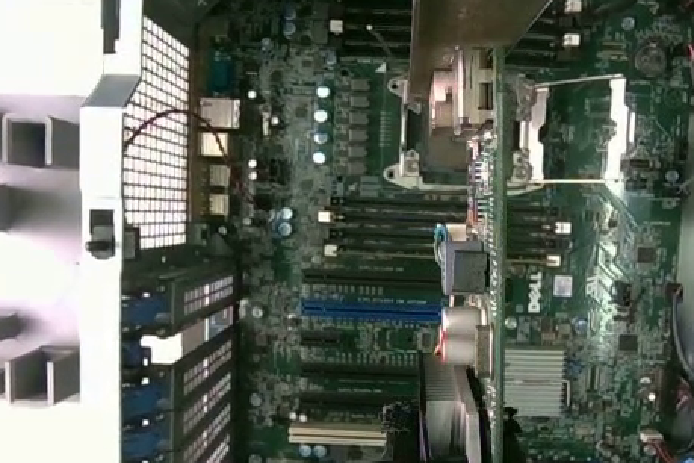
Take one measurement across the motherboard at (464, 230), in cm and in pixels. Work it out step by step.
Actual size ≈ 30.2 cm
Edges: (211, 224), (678, 236)
Apparent size = √((678 − 211)² + (236 − 224)²) = 467 px
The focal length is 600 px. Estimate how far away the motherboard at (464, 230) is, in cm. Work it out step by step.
Distance = focal length × actual size ÷ apparent size = 600 × 30.2 ÷ 467 = 38.8 cm
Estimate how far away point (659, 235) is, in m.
0.389
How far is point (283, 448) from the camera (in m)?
0.396
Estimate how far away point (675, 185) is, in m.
0.386
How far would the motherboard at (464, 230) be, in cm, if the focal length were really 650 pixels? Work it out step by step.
Distance = focal length × actual size ÷ apparent size = 650 × 30.2 ÷ 467 = 42.0 cm
